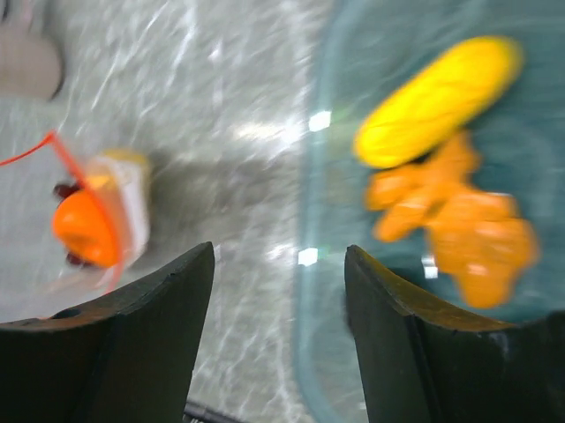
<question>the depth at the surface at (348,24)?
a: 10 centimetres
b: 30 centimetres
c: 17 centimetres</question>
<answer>b</answer>
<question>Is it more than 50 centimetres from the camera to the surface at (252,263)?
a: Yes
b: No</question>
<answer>b</answer>
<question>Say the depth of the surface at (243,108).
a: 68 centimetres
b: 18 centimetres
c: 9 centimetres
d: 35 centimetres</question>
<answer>d</answer>
